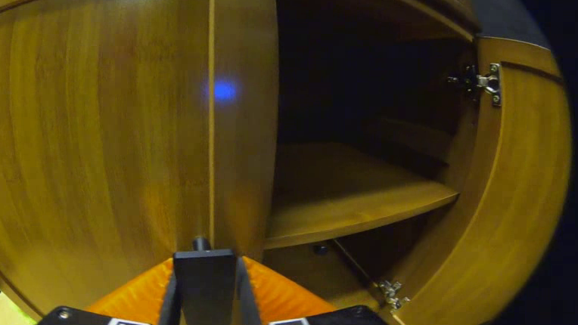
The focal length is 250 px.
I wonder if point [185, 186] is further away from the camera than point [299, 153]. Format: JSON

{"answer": false}

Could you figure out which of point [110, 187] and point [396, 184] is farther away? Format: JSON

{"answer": "point [396, 184]"}

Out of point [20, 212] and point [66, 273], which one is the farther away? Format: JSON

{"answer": "point [66, 273]"}

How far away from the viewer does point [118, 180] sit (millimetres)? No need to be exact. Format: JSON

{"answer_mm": 97}

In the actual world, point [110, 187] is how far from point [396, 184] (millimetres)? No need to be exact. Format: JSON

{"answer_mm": 266}

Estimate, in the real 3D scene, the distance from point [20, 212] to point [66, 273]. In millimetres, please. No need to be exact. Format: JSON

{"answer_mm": 64}

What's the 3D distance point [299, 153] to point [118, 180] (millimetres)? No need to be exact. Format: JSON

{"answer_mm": 281}

